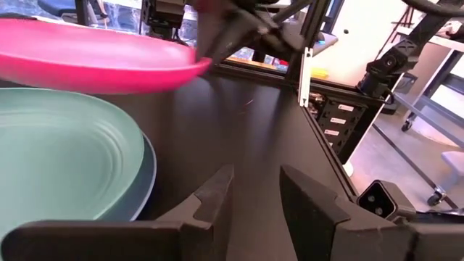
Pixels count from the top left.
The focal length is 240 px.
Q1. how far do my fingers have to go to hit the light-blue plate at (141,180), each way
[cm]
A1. Left 10.5 centimetres, down 7.3 centimetres, forward 11.2 centimetres

